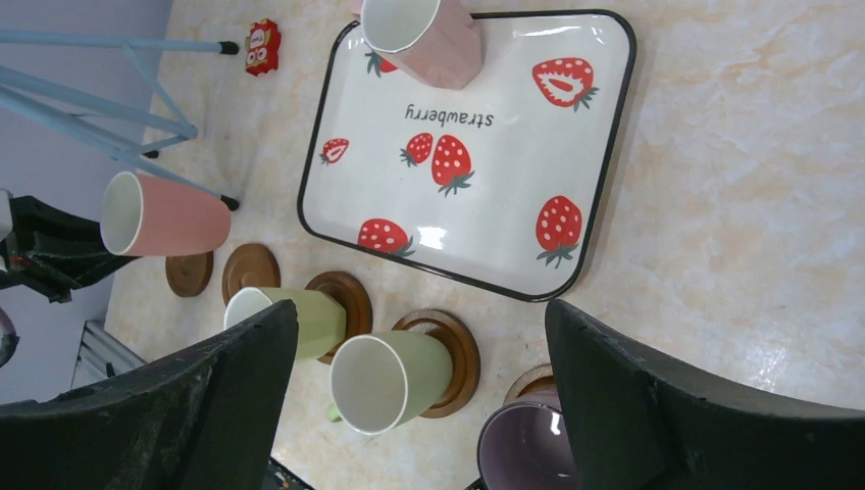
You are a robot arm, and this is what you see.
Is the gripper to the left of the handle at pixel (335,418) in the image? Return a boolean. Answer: False
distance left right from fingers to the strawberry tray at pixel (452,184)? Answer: 2.5 centimetres right.
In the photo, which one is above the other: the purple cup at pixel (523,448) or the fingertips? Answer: The fingertips.
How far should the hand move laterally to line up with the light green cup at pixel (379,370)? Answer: 4.4 centimetres left.
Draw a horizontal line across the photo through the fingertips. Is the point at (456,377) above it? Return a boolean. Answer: False.
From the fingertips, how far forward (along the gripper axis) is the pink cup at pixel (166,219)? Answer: 22.0 centimetres.
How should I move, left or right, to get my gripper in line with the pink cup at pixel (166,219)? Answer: Left.
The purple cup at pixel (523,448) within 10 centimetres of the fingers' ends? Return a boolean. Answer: False
